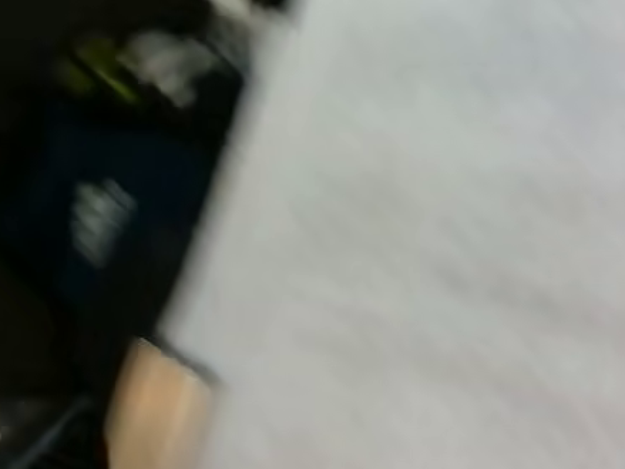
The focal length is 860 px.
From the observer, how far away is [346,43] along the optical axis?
20.11 inches

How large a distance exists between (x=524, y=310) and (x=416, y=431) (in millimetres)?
77

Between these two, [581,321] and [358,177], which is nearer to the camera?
[581,321]

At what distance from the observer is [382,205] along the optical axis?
452 millimetres

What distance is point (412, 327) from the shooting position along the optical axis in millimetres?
412

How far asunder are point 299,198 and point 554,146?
17.6 cm

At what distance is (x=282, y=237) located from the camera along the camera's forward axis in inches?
20.17

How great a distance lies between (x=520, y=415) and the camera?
34.8 cm

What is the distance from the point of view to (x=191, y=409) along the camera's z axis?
534 millimetres

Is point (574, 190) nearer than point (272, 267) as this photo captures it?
Yes

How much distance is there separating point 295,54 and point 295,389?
0.696 feet

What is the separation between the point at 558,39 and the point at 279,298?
0.690 feet

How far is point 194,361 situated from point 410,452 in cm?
20.2

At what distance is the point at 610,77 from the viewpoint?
36.3cm

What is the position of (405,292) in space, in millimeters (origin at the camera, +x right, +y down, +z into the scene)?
(45, 29, 422)

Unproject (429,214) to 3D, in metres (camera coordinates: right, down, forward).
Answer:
(0.057, -0.010, 0.423)

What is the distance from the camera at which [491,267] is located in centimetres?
38.4

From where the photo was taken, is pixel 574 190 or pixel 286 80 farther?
pixel 286 80

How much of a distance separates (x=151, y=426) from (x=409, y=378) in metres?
0.221

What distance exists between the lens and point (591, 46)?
1.227 ft

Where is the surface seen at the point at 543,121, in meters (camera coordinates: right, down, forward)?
(0.103, -0.050, 0.384)
